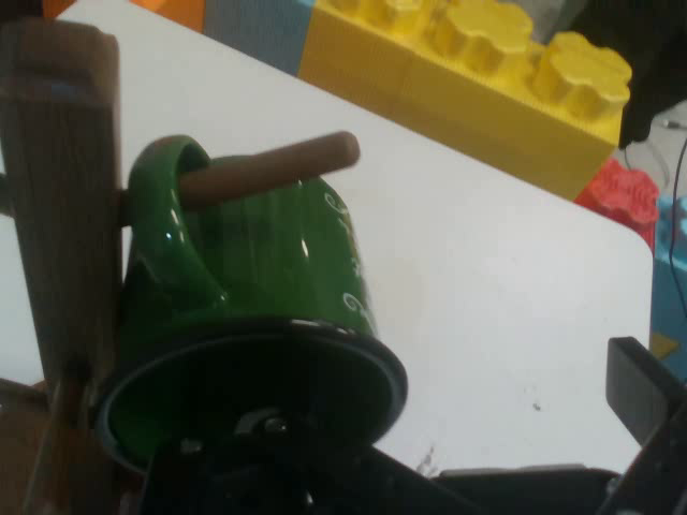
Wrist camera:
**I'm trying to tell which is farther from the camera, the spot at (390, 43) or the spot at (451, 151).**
The spot at (390, 43)

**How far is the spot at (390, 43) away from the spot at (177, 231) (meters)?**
0.859 m

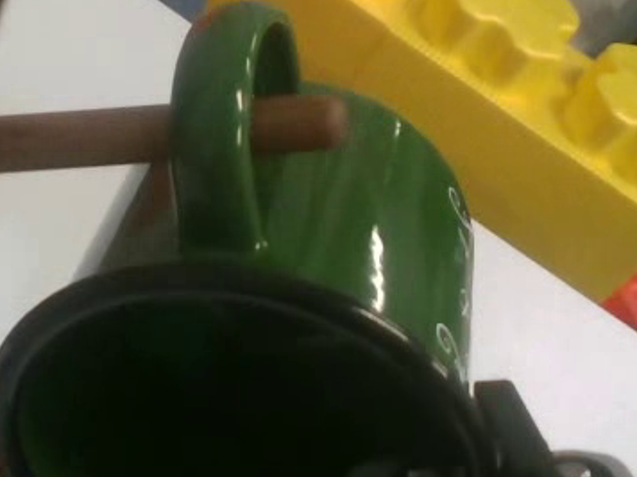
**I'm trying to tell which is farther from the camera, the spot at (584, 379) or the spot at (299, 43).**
The spot at (299, 43)

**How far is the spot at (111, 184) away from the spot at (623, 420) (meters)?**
0.320 m

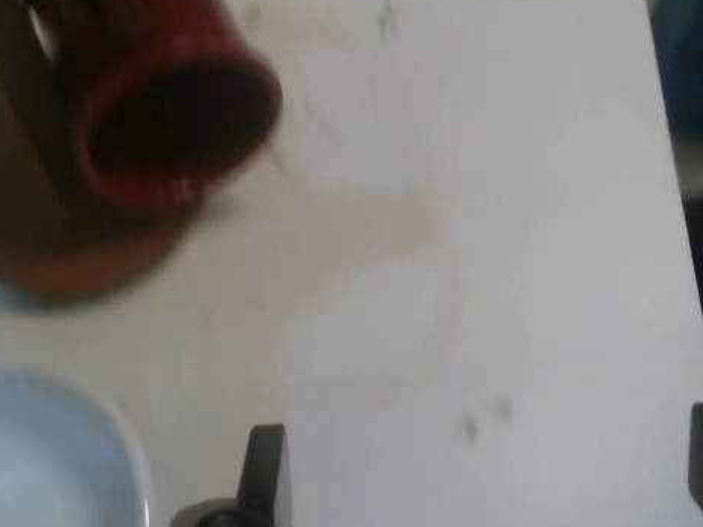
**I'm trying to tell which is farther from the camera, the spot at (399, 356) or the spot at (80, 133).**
The spot at (399, 356)

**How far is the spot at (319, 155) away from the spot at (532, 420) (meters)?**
0.190 m

